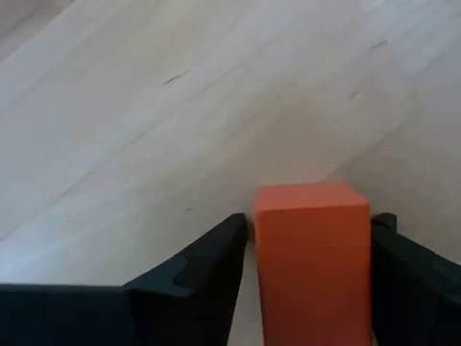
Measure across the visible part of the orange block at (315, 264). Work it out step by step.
Actual span ≈ 2.8 cm
Edges: (258, 264), (370, 264)
Span in pixels = 370 - 258 = 112 px
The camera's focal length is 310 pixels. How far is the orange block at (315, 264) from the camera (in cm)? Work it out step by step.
Depth = focal length × actual span / span in pixels = 310 × 2.8 / 112 = 7.8 cm
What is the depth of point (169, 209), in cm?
10.5
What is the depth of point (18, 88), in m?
0.100
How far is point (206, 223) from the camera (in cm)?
10.6
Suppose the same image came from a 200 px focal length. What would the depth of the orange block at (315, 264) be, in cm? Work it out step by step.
Depth = focal length × actual span / span in pixels = 200 × 2.8 / 112 = 5.0 cm
